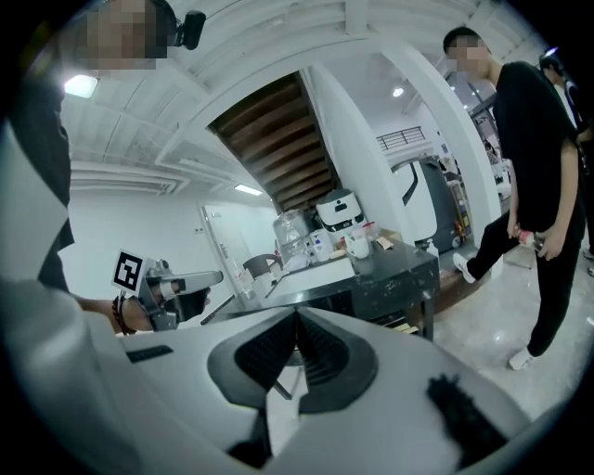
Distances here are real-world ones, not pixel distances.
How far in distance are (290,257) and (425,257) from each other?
5.613 feet

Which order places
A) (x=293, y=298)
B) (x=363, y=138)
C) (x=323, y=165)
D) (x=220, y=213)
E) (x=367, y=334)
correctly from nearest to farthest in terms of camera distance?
(x=367, y=334) → (x=293, y=298) → (x=363, y=138) → (x=323, y=165) → (x=220, y=213)

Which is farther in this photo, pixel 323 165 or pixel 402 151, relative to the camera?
pixel 402 151

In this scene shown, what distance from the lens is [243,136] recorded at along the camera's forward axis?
157.8 cm

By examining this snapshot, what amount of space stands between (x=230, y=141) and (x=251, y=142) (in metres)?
0.29

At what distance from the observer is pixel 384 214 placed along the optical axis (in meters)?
1.18

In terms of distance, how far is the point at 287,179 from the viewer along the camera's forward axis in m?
2.46

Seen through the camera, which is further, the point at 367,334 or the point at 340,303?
the point at 340,303

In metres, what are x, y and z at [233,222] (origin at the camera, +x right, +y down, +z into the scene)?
(-1.605, -0.357, 3.233)

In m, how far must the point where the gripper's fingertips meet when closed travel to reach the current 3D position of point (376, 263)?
0.55

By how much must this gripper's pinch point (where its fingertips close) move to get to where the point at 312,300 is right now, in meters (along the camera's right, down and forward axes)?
(0.055, 0.174, 0.366)

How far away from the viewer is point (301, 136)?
1.86 m

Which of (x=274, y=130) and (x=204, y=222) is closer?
(x=274, y=130)

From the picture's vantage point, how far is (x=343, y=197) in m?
1.68

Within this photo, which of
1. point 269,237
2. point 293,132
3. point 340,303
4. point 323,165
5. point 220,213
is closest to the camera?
point 340,303

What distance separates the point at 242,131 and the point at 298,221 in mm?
1487

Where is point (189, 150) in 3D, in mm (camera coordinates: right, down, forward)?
(-1622, -1280, 1570)

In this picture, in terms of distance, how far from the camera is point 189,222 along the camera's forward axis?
210.8 centimetres

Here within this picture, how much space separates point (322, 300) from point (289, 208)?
2.72 m

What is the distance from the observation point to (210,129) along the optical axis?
1.33m

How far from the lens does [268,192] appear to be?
8.407 feet

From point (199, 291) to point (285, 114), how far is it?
6.809ft

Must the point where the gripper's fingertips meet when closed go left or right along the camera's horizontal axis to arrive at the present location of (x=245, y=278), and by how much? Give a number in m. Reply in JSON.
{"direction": "left", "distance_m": 0.317}

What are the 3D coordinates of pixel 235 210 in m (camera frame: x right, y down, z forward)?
(-1.673, -0.701, 3.458)

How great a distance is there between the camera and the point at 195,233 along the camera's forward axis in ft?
7.08

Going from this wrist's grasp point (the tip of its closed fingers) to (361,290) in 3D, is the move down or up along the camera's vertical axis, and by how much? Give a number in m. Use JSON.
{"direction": "down", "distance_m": 0.127}

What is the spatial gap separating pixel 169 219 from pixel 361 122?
2.78 metres
